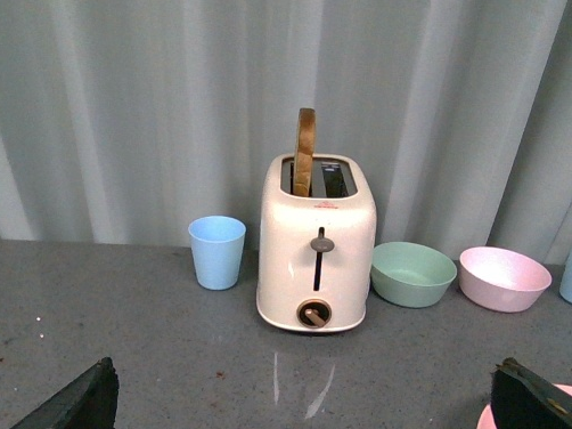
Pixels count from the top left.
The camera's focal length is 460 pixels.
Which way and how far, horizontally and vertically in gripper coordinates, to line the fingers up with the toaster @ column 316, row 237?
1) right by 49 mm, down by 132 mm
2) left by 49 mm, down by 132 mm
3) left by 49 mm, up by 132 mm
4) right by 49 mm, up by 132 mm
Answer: 1)
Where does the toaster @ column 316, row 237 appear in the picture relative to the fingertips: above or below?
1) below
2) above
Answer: 2)
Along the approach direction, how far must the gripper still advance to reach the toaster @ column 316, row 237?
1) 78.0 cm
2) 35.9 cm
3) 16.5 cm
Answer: 2)
